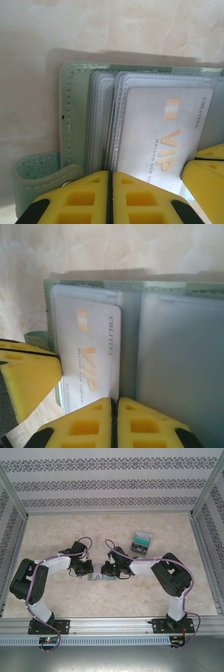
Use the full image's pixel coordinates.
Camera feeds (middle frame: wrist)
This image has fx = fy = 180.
1. Estimate the distance between the fingertips and the sleeve at x=87, y=359. Give it in mm.
30 millimeters
